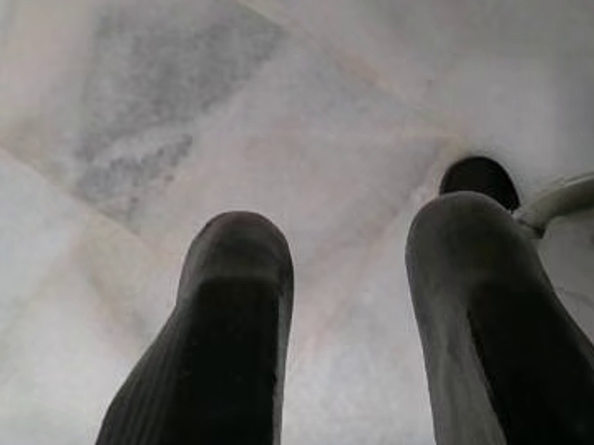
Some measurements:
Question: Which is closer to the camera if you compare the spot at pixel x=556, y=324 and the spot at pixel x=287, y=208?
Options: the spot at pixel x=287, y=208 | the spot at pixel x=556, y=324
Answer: the spot at pixel x=556, y=324

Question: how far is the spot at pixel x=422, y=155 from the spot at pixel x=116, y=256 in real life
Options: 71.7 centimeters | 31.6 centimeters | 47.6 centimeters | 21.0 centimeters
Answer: 31.6 centimeters

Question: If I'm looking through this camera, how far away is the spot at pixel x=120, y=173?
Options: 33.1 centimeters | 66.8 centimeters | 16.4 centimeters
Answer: 66.8 centimeters

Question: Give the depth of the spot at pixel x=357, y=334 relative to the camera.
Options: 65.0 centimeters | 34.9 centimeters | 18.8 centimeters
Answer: 65.0 centimeters

